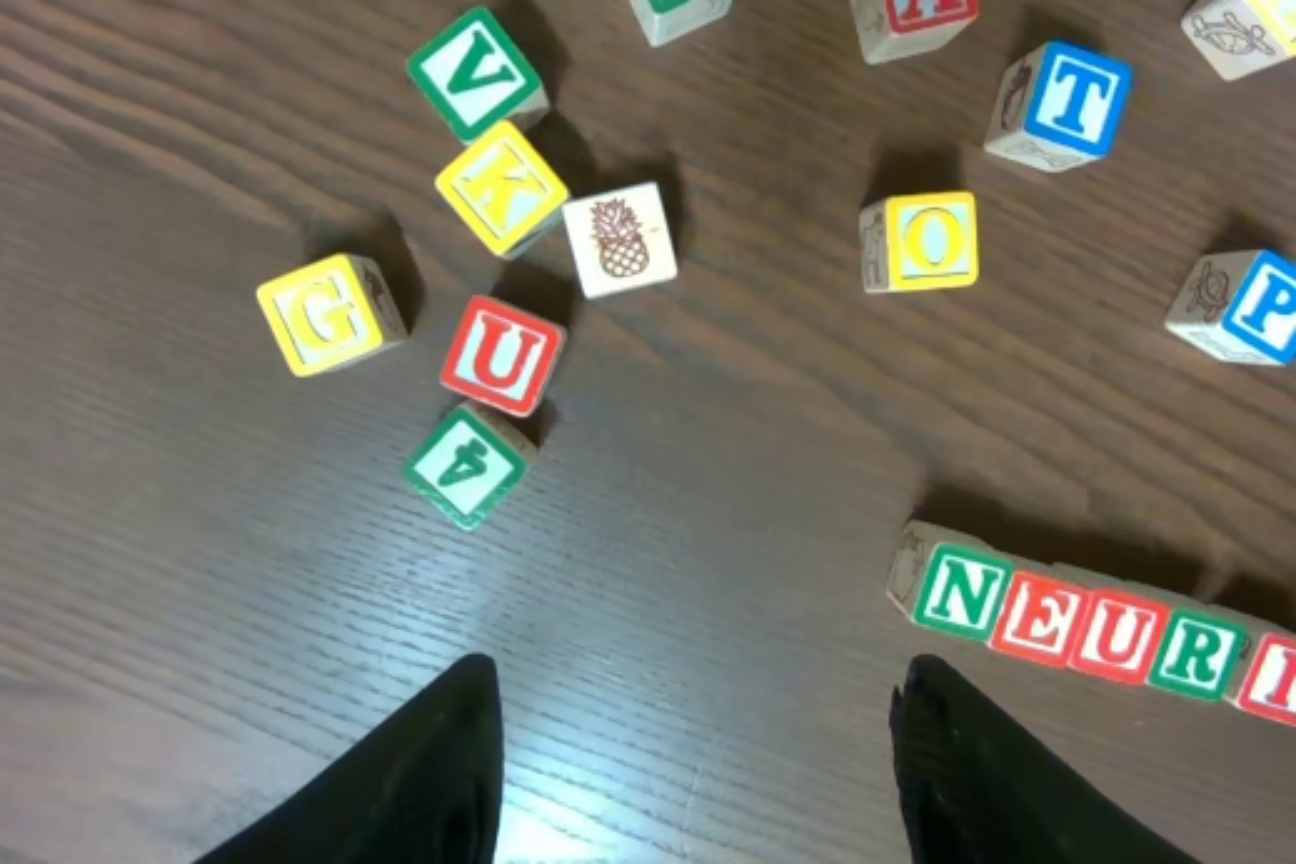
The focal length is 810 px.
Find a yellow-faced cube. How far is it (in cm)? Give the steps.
Position in the image: (500, 186)
Endpoints: (468, 147), (541, 236)
Apparent size = √((541 − 468)² + (236 − 147)²) = 115 px
Real size ≈ 3.4 cm
Depth = focal length × real size / apparent size = 810 × 3.4 / 115 = 23.9 cm
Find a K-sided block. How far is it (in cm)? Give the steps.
Position in the image: (905, 23)
Endpoints: (855, 14), (975, 14)
Apparent size = 975 − 855 = 120 px
Real size ≈ 3.9 cm
Depth = focal length × real size / apparent size = 810 × 3.9 / 120 = 26.3 cm
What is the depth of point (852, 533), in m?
0.300
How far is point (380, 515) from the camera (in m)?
0.286
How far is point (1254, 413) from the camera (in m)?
0.307
